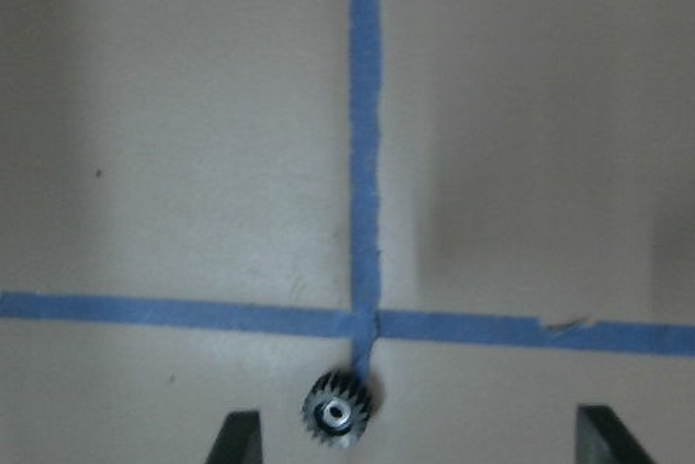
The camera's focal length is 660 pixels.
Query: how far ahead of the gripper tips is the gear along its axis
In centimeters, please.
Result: 5.5
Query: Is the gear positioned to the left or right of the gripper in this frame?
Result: left
